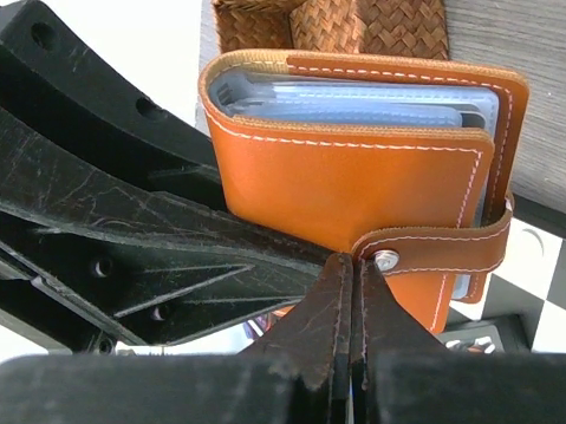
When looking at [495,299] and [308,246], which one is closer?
[308,246]

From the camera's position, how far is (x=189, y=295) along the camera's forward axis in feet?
0.60

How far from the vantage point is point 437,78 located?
115mm

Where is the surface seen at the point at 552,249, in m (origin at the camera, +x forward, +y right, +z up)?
(0.243, 0.137, -0.019)

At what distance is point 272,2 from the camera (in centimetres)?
45.6

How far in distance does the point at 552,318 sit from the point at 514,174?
0.09 m

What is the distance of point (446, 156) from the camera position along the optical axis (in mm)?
117

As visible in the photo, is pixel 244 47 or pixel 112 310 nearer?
pixel 112 310

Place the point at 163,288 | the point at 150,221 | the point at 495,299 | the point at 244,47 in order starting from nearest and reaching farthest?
the point at 150,221, the point at 163,288, the point at 495,299, the point at 244,47

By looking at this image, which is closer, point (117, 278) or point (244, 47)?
point (117, 278)

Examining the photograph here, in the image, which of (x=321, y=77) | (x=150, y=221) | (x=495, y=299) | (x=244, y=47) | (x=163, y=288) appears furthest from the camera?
(x=244, y=47)

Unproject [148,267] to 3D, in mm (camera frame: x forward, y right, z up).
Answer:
(171, -42, -18)

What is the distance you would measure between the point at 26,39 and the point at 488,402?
0.15m

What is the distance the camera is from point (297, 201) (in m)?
0.14

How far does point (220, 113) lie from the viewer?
124 mm

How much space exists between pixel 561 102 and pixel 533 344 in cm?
13.5

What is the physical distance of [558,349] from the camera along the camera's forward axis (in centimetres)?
24.9

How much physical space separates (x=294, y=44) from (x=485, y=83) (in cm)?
39.5

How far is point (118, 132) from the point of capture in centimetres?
15.5

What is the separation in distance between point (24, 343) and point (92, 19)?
1.352 ft

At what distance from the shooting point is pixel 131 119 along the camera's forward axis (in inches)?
6.23

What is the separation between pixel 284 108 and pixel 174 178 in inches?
1.97

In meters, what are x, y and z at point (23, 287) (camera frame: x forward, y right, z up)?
(0.166, -0.076, -0.023)
